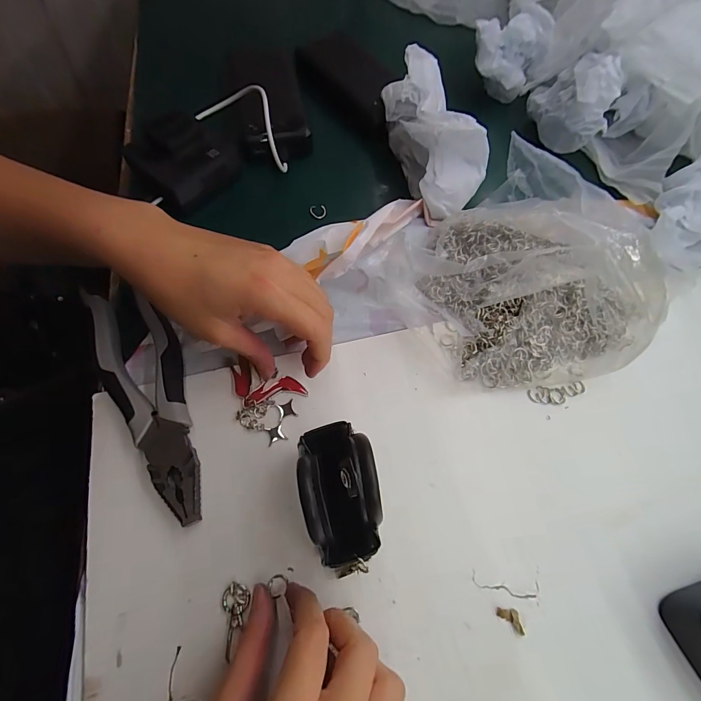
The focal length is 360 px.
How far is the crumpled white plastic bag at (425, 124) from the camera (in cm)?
32.8
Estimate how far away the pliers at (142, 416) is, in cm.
25.7
